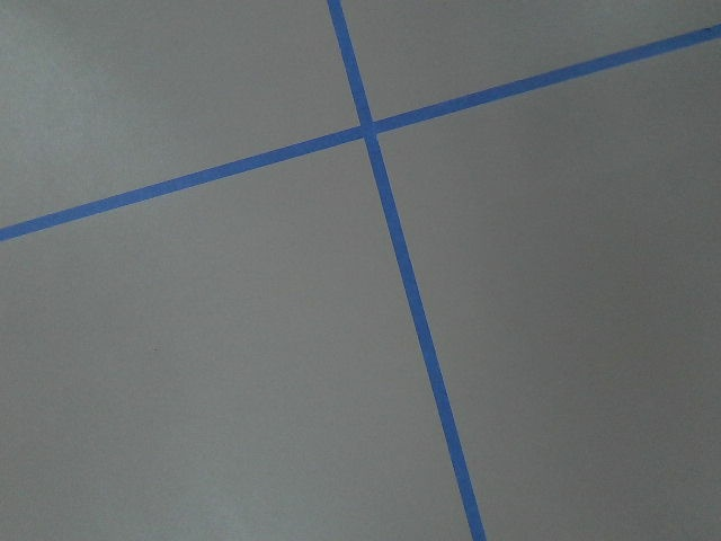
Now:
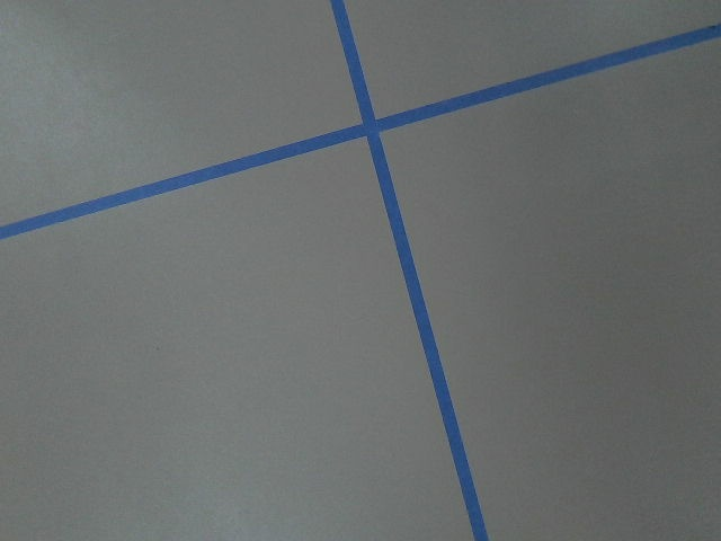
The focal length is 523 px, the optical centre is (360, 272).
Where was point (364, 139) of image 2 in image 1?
[361, 140]
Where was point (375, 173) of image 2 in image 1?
[373, 174]
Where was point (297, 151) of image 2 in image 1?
[296, 153]
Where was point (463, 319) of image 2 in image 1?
[461, 320]
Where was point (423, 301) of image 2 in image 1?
[421, 302]
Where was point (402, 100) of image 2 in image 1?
[400, 102]
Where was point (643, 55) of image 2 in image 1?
[641, 57]
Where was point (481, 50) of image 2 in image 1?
[479, 51]
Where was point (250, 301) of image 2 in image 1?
[249, 302]
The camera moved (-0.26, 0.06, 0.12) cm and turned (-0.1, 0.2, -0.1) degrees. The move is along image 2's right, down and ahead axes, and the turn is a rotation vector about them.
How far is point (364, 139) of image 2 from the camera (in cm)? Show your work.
Match in image 1: (361, 140)
Lens distortion: small
Without the rotation = (361, 140) rotated by (0.1, -0.2, 0.1) degrees = (359, 139)
Parallax in x = 359 - 364 = -5 px, too small to triangulate
Depth ≈ 40.4 cm
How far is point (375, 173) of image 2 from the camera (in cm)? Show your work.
Match in image 1: (373, 174)
Lens distortion: small
Without the rotation = (373, 174) rotated by (0.1, -0.2, 0.1) degrees = (371, 173)
Parallax in x = 371 - 375 = -4 px, too small to triangulate
Depth ≈ 40.4 cm
